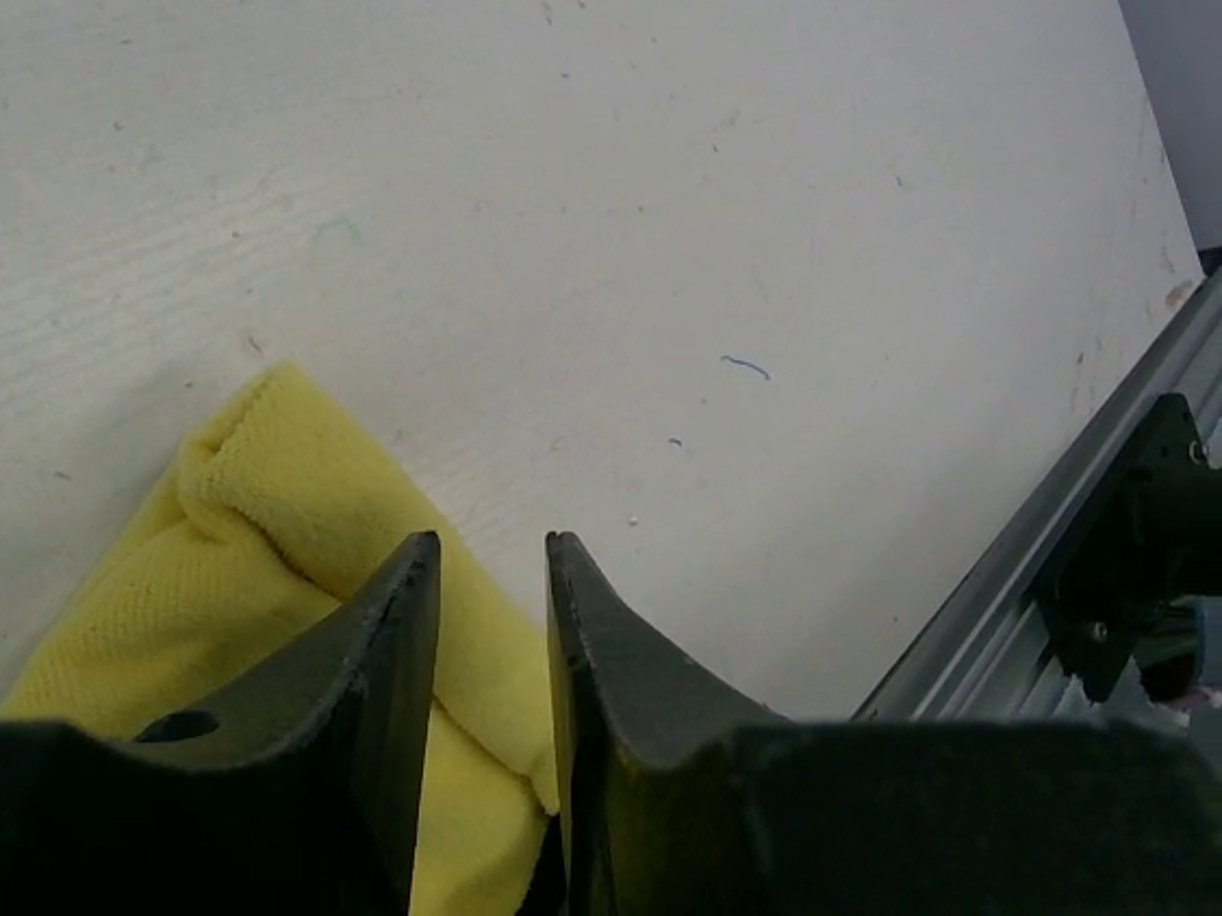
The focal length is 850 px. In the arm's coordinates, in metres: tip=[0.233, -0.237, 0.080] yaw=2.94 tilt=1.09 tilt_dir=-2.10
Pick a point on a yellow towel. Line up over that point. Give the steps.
Yellow towel: at (278, 504)
Spot straight below the gripper: (347, 537)
Error right in the picture ~ -0.030 m
Error up in the picture ~ 0.006 m
Picture right, in the arm's axes = (cos(yaw), sin(yaw)) = (cos(2.94), sin(2.94)) = (-0.980, 0.200)
Picture up, in the arm's axes = (-sin(yaw), cos(yaw)) = (-0.200, -0.980)
Move = error right * picture right + error up * picture up = -0.030 * (-0.980, 0.200) + 0.006 * (-0.200, -0.980) = (0.028, -0.012) m
New position = tip + move = (0.233, -0.237) + (0.028, -0.012) = (0.261, -0.249) m
Distance to move = sqrt(0.028**2 + (-0.012)**2) = 0.030 m
Already lined up (within 0.02 m)? 0.030 >= 0.02, so no
